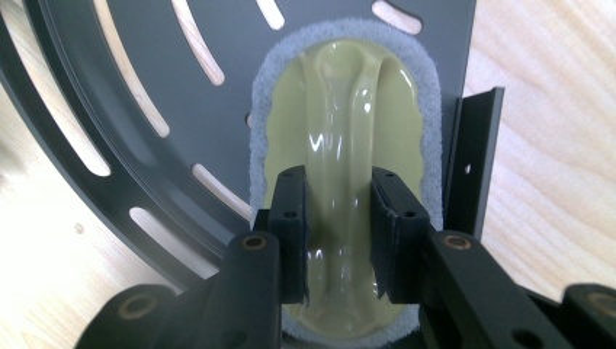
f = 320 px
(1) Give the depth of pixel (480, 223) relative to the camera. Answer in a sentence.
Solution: The depth of pixel (480, 223) is 12.1 centimeters.
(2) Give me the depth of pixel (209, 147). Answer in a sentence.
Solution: The camera sees pixel (209, 147) at a depth of 16.7 centimeters.
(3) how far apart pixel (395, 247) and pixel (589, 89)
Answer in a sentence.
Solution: The Euclidean distance from pixel (395, 247) to pixel (589, 89) measures 14.1 centimeters.
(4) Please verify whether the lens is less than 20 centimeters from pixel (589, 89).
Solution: yes
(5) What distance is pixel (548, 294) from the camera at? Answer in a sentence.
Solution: From the viewpoint of this photo, pixel (548, 294) is 16.2 centimeters away.
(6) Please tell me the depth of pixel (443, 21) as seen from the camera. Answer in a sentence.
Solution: Measured from the camera, pixel (443, 21) is 14.5 centimeters away.
